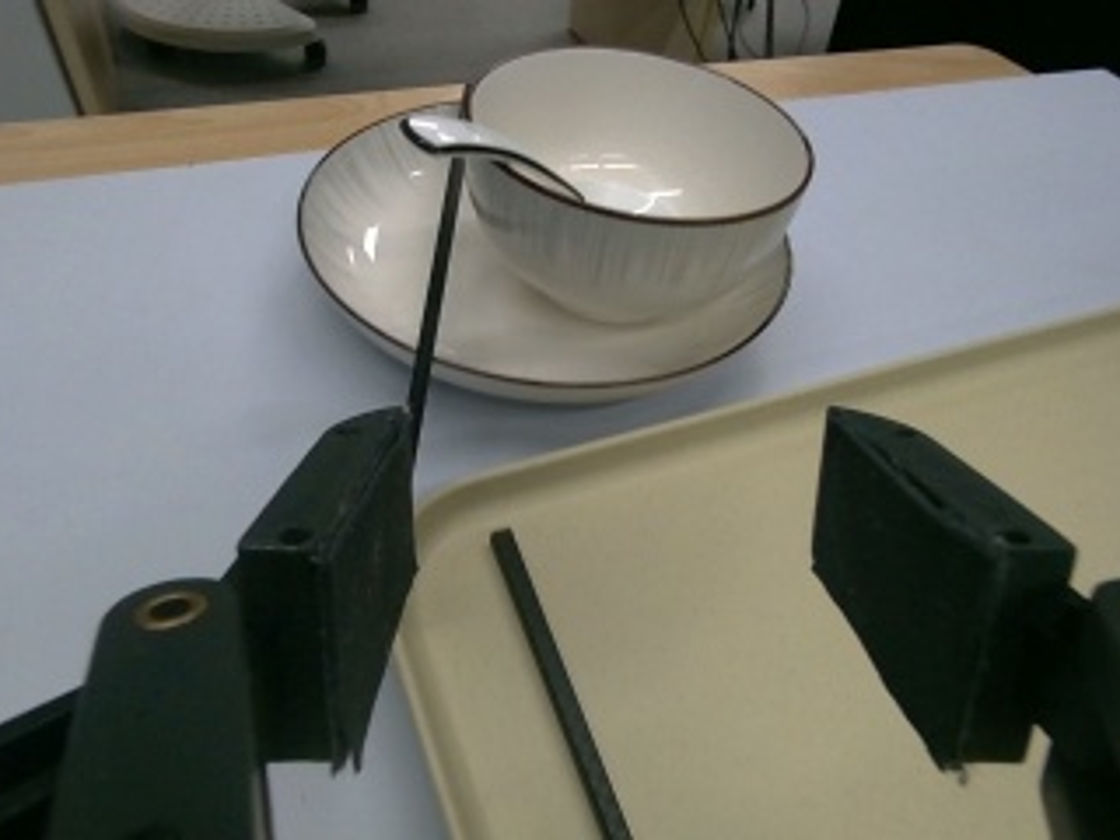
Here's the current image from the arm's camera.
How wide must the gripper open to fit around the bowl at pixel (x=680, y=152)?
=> 10.8 centimetres
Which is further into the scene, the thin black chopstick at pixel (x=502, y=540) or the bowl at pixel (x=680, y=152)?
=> the bowl
